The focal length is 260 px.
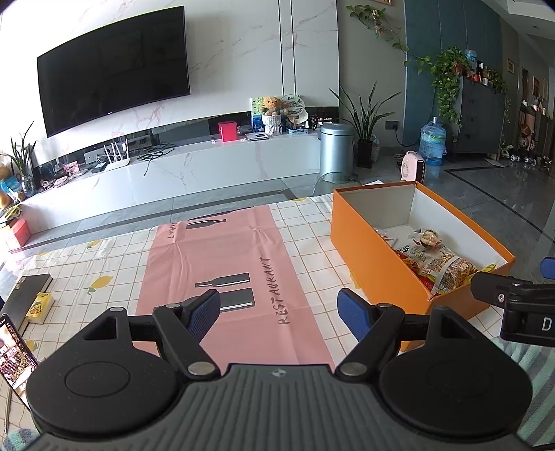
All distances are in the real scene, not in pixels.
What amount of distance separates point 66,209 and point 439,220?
2187 millimetres

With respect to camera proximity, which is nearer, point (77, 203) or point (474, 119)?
point (77, 203)

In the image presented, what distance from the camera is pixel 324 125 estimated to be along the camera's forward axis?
1696 mm

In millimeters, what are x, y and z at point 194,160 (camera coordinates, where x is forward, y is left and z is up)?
(1643, 572, 484)

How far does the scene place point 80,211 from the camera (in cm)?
152.2

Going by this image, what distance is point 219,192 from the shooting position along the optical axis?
1756mm

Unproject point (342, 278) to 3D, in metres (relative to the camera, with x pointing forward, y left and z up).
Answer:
(0.436, -0.112, -0.080)

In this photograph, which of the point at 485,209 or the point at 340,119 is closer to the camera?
the point at 485,209

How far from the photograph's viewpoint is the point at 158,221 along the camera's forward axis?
147.1 centimetres

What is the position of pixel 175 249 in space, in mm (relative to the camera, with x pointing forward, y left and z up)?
(521, 219, -38)

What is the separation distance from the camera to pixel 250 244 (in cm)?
53.1

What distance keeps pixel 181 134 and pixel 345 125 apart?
122.0 cm

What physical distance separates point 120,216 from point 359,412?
188.4 cm

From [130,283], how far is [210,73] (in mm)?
1685

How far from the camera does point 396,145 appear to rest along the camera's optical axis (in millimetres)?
2327

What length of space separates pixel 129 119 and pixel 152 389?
6.699 ft

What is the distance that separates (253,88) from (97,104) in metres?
1.17

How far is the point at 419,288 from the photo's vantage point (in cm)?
25.7

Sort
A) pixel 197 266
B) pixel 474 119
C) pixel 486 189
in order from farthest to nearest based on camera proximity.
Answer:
pixel 474 119 > pixel 486 189 > pixel 197 266

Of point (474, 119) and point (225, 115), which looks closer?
point (225, 115)

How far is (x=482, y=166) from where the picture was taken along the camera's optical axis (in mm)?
2192

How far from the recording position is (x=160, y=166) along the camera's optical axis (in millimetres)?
1583

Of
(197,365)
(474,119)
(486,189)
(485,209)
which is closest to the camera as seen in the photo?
(197,365)
